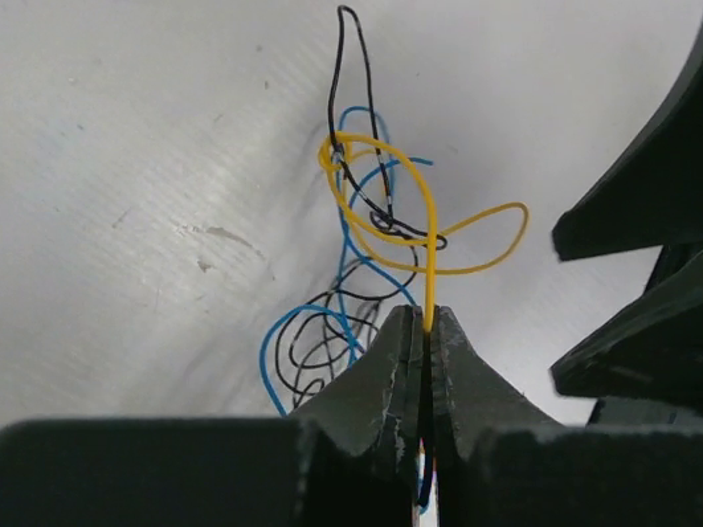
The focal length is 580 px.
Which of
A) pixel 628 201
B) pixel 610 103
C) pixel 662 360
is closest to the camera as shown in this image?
pixel 662 360

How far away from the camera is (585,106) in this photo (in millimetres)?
350

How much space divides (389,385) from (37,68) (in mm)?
208

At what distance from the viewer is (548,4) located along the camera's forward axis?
1.117 feet

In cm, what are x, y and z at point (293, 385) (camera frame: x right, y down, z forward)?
(-2.6, 5.4, 26.4)

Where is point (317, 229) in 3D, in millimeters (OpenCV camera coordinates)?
(-16, -16, 273)

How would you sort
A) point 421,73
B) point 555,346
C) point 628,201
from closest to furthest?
point 628,201, point 421,73, point 555,346

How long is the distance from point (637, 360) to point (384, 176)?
0.162 m

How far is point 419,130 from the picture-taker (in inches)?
11.73

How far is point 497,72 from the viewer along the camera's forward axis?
0.321 m

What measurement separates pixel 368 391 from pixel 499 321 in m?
0.237

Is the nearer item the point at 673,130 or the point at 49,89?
the point at 673,130

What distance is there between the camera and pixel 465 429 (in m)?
0.072

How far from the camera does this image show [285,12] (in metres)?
0.271

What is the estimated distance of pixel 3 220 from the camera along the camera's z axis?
225 millimetres

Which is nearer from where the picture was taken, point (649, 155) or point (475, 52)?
point (649, 155)

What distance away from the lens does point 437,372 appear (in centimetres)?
9.7

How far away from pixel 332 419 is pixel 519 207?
10.62 inches

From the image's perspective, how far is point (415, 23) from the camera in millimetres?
300

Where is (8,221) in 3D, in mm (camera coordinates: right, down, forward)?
(-123, -15, 225)

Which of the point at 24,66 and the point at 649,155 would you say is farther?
the point at 24,66

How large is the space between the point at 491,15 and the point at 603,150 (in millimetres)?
113

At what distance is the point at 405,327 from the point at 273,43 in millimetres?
190
